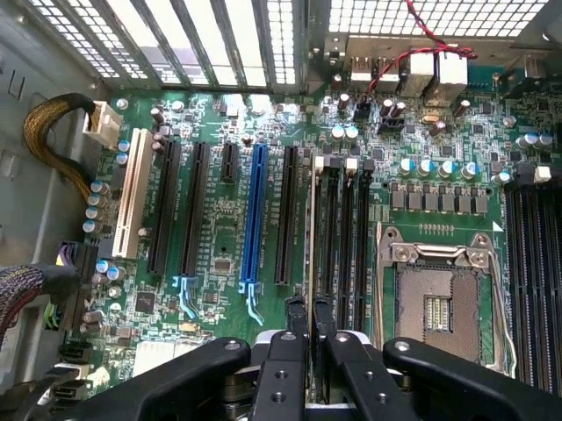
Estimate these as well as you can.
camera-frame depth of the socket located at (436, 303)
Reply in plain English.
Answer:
About 21.0 cm from the camera.
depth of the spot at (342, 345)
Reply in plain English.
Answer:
About 10.7 cm from the camera.
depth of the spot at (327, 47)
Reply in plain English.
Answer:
About 22.1 cm from the camera.
